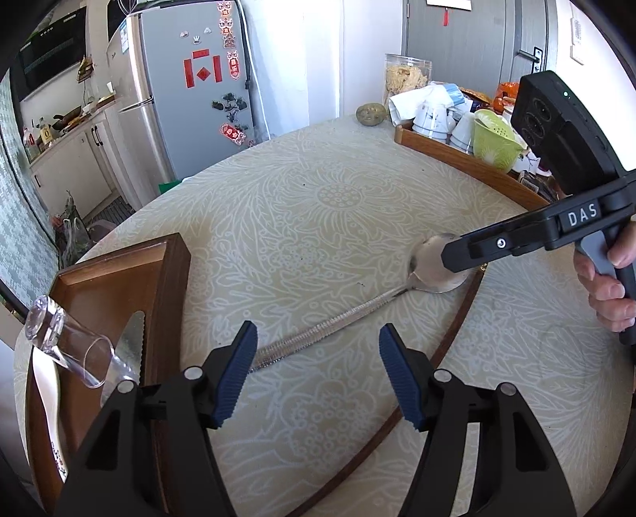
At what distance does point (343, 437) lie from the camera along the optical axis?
0.11 m

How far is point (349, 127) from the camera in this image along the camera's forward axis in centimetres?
39.7

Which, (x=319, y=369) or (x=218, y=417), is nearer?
(x=218, y=417)

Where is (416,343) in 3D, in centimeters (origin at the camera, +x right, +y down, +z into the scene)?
(6.4, 5.1, 14.1)

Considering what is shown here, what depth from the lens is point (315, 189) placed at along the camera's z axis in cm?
25.5

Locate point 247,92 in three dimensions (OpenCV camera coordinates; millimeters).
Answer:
(-250, -622, 705)

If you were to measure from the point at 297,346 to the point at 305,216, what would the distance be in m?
0.12

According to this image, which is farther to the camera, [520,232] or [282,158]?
[282,158]

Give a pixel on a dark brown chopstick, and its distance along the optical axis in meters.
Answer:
(449, 338), 0.139 meters

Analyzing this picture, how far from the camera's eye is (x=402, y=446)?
3.93 inches

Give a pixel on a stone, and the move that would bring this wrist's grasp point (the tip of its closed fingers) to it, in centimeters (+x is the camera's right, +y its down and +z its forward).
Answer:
(370, 113), offset (9.9, -30.8, 24.9)

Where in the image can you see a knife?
(131,346)

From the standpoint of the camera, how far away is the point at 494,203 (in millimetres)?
244

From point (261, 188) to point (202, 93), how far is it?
2.074 feet

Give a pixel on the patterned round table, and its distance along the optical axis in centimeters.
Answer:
(338,199), 24.2 centimeters

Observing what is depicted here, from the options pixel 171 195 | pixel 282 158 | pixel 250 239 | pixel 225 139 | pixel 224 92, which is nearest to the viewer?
pixel 250 239

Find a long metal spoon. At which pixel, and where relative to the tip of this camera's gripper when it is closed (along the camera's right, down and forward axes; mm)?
[433,267], offset (86, -32, 33)

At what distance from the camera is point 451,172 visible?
0.29m

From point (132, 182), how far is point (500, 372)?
130.9 cm

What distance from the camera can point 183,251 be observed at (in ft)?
0.60

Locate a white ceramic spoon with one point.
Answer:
[48,398]

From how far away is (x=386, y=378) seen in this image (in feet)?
0.42

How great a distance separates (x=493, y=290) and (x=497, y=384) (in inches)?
3.17
